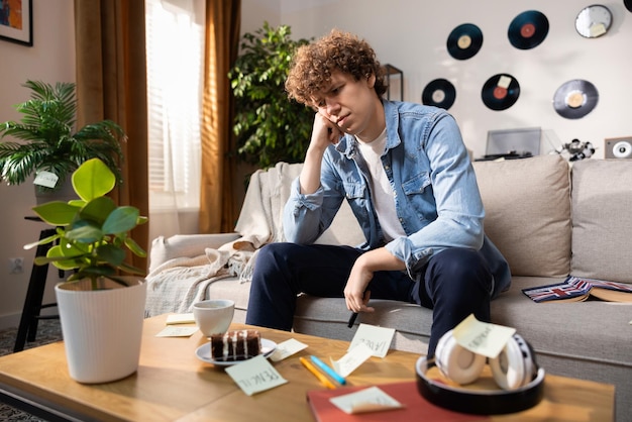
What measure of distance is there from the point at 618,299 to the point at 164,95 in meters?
2.79

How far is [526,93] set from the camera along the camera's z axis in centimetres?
355

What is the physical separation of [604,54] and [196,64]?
2754 mm

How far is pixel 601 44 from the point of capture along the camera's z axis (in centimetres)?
330

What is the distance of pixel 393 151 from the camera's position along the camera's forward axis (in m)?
1.37

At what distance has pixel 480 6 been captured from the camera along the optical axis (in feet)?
12.1

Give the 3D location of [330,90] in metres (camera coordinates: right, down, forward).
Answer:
(0.04, -0.32, 1.29)

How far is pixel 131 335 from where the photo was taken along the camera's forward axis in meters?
0.78

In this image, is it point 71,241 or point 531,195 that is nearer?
point 71,241

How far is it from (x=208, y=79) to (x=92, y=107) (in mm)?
1086

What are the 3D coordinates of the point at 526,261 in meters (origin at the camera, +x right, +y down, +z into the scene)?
(0.70, 0.17, 1.64)

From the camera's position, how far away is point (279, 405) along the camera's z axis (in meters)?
0.67

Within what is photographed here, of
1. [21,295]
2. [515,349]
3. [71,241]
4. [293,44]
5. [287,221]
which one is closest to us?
[515,349]

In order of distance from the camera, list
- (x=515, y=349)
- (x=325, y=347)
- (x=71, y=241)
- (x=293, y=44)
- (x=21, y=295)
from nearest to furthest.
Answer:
(x=515, y=349)
(x=71, y=241)
(x=325, y=347)
(x=21, y=295)
(x=293, y=44)

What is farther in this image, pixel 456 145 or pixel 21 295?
pixel 21 295

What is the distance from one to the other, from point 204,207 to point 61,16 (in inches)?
56.1

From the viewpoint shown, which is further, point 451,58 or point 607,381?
point 451,58

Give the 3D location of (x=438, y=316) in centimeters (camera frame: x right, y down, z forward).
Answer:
(26, 22, 103)

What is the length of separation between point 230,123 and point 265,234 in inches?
69.2

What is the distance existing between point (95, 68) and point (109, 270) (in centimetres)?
214

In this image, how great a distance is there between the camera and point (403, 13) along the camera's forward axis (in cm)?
399

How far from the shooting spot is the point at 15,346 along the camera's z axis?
1.99 m

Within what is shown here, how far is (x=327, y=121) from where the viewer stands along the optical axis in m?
1.40
